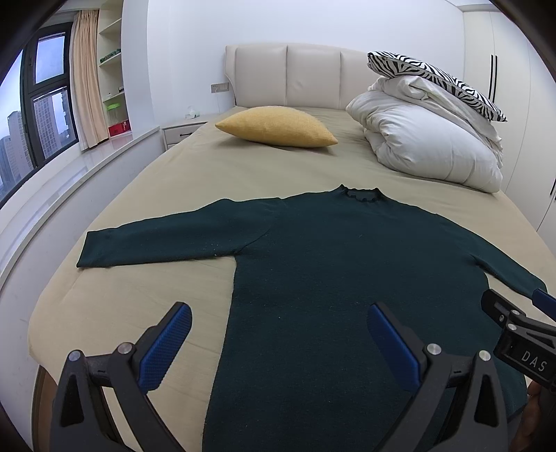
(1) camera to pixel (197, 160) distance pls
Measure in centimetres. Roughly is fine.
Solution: 63
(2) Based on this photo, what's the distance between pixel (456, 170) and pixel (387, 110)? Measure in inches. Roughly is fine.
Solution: 12
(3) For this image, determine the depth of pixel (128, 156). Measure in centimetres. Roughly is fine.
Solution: 122
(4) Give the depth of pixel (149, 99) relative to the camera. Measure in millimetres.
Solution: 1455
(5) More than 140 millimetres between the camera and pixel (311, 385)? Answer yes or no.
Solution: yes
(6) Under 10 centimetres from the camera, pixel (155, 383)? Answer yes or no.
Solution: yes
